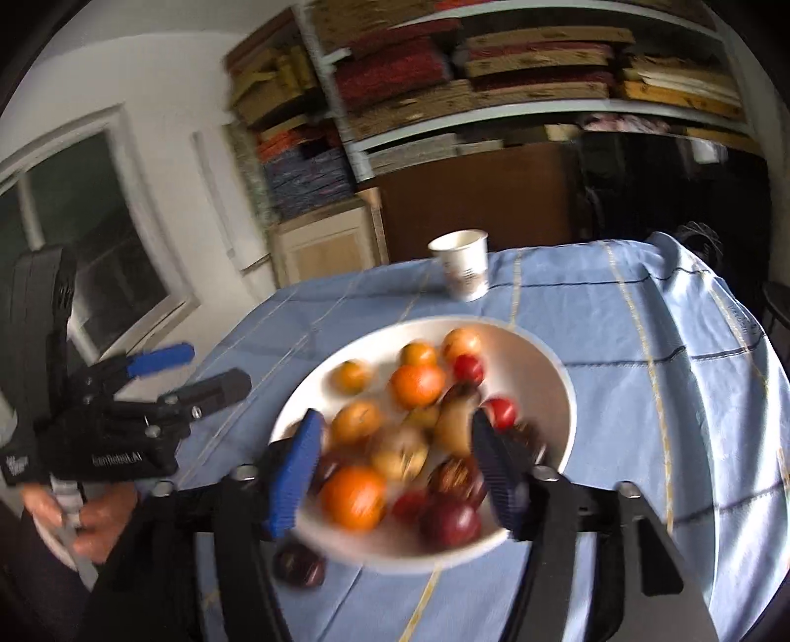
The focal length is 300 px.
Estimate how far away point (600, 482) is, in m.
0.160
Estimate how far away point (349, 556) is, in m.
0.144
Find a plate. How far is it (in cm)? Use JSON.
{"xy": [522, 371], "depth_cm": 25.0}
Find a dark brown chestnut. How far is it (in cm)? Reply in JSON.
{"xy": [300, 567], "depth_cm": 15.4}
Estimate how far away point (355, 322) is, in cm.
45.5
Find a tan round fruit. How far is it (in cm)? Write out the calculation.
Location: (358, 420)
Endpoints: (330, 432), (379, 410)
Size in the image = √((379 - 330)² + (432 - 410)²) = 54 px
True size ≈ 4.4 cm
Distance from the camera = focal length × true size / size in the image = 300 × 4.4 / 54 = 24.4 cm
